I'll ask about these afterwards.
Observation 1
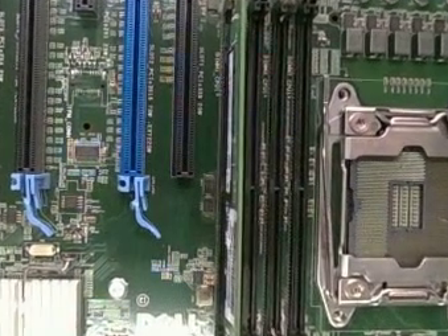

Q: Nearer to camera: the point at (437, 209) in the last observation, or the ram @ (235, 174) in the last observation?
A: The ram @ (235, 174) in the last observation.
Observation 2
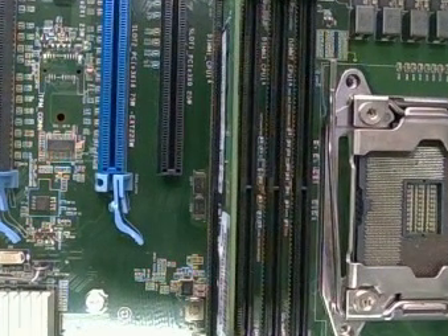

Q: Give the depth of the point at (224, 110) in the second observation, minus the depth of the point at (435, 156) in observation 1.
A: -3.5 centimetres.
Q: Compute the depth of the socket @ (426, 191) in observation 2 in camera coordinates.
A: 19.9 centimetres.
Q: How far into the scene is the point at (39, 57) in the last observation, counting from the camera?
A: 18.5 centimetres.
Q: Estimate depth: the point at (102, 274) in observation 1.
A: 21.3 centimetres.
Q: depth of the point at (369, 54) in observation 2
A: 19.8 centimetres.
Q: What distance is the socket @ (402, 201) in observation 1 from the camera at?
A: 22.4 centimetres.
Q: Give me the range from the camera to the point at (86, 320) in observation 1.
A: 21.2 centimetres.
